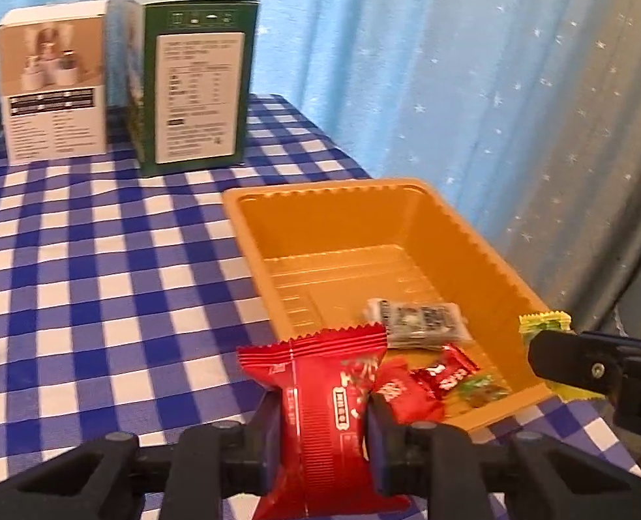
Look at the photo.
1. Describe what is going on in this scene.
A black gripper is holding a red wrapped packet in front of an orange plastic tray with a few small wrapped items in it. The tray sits on a blue and white checked cloth, with two printed boxes standing further back. A light blue curtain with small white stars hangs behind the table.
2. How far is the green box seen at (191, 75) from where the picture was taken in meters?
0.487
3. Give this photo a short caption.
Gripper holding a red packet by a tray
4. Could you estimate how far the surface at (72, 227) is from the camera in meters?
0.441
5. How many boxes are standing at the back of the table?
There are two boxes standing at the back.
